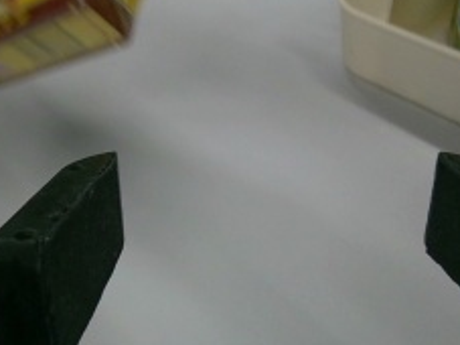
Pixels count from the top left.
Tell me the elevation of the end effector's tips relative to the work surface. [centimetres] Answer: 9.2
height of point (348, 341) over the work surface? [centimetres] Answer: 0.0
